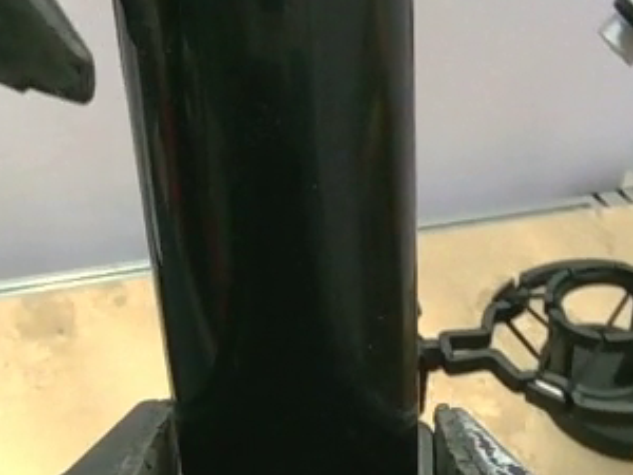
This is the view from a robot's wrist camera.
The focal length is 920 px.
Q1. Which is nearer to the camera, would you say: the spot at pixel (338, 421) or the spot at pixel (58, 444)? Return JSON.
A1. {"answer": "spot at pixel (338, 421)"}

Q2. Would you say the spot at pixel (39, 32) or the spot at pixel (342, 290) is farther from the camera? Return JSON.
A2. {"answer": "spot at pixel (39, 32)"}

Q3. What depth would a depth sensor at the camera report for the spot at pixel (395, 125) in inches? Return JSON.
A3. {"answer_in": 4.1}

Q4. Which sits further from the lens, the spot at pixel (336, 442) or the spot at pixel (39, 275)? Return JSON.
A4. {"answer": "spot at pixel (39, 275)"}

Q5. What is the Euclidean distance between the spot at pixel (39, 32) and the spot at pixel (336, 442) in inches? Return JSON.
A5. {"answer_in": 5.8}

